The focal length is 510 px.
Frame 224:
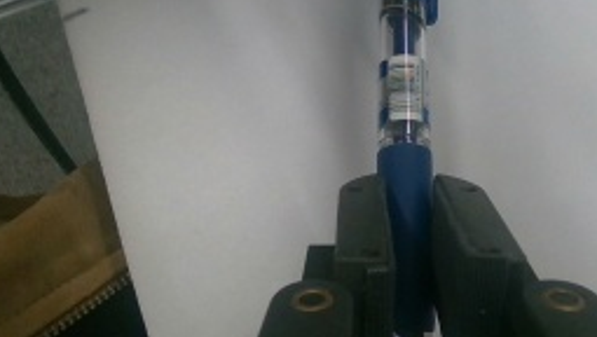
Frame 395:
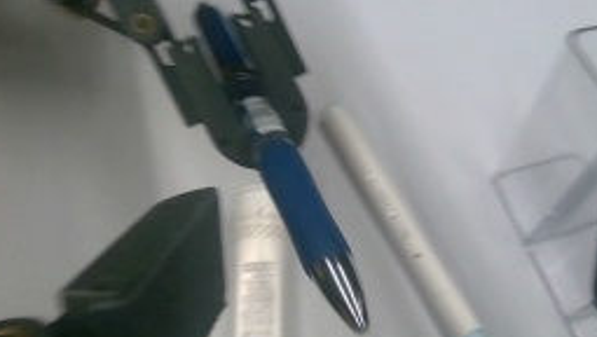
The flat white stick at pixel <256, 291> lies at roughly 21.3 centimetres from the camera.
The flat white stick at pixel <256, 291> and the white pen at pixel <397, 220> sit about 7.5 centimetres from each other.
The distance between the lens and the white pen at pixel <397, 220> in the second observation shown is 24.1 centimetres.
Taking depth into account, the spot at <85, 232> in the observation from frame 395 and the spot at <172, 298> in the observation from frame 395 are 19.6 centimetres apart.
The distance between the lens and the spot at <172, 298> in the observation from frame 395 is 7.5 centimetres.
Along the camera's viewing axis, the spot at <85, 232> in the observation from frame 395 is 25.2 centimetres out.
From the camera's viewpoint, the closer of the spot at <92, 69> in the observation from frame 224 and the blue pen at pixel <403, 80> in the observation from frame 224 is the blue pen at pixel <403, 80> in the observation from frame 224.
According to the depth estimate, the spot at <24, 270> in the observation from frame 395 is 24.3 centimetres from the camera.
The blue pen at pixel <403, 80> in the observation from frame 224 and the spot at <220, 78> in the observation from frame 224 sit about 7.8 centimetres from each other.
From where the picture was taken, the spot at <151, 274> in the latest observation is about 6.9 centimetres away.
